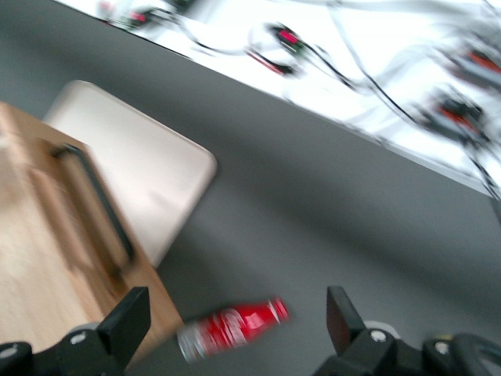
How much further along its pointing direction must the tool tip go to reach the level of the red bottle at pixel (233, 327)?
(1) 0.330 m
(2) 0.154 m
1
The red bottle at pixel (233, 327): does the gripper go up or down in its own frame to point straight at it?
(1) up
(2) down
2
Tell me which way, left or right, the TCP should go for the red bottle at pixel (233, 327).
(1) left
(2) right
1
